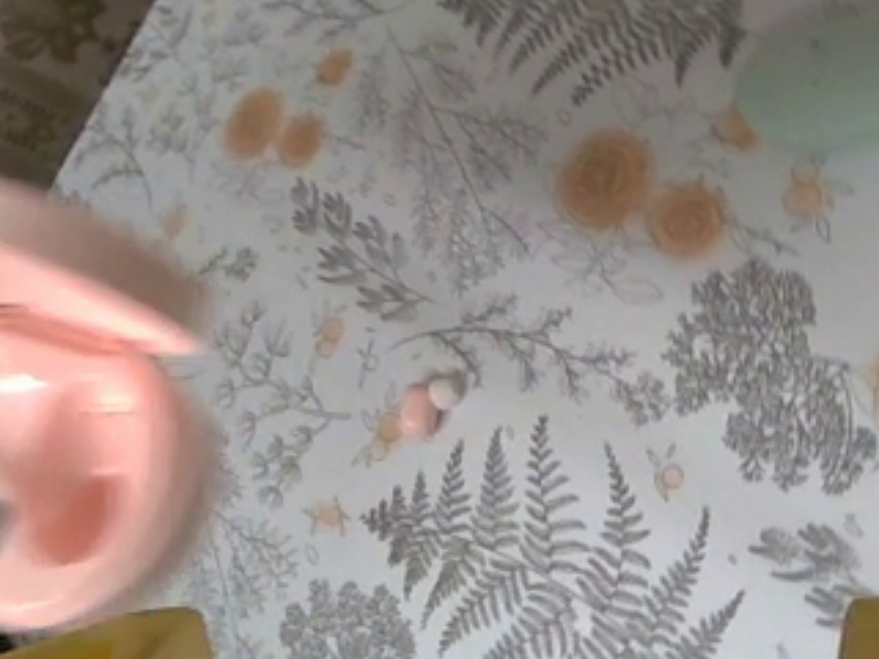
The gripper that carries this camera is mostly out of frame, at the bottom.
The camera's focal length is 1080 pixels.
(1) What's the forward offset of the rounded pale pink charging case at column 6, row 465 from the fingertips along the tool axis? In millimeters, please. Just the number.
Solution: 51
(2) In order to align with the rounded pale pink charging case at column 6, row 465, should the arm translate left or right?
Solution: left
